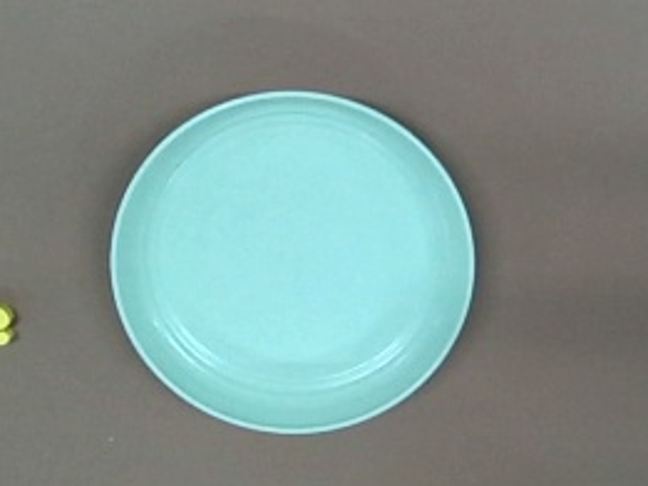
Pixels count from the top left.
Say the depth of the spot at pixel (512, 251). 54.9cm
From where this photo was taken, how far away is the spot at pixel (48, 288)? 56.8cm
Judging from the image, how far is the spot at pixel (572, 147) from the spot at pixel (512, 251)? 6.9cm
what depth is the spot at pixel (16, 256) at 56.2cm
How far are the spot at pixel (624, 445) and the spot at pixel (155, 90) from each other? 35.2cm
